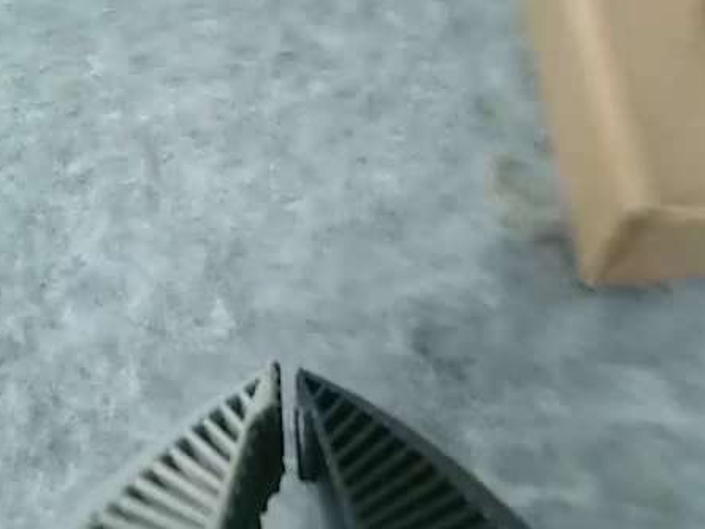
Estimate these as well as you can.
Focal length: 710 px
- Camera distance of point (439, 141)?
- 8.1 inches
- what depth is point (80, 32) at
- 9.2 inches
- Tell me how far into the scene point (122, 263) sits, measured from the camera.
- 7.7 inches
